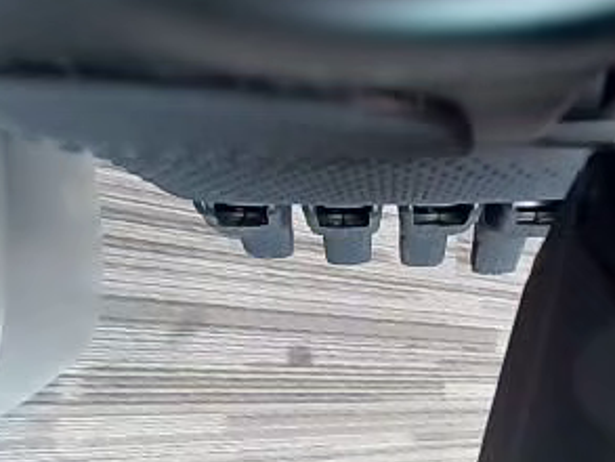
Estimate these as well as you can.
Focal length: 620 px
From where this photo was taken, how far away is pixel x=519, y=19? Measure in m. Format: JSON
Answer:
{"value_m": 0.050}
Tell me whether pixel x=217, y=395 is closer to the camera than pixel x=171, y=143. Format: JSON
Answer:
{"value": false}
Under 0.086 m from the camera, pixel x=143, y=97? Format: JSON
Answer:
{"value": true}
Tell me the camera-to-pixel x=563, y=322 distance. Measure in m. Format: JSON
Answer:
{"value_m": 0.055}
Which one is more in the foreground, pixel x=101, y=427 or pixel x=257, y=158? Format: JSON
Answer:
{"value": "pixel x=257, y=158"}
